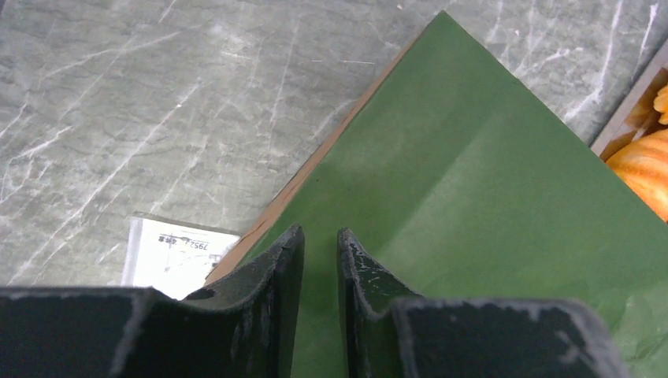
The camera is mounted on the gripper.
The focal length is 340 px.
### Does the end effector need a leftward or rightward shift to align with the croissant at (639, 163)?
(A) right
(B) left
A

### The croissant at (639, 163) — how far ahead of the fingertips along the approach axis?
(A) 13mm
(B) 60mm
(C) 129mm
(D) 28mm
C

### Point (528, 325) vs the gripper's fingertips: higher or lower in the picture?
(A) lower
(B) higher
A

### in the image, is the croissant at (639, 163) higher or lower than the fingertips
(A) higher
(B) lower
A

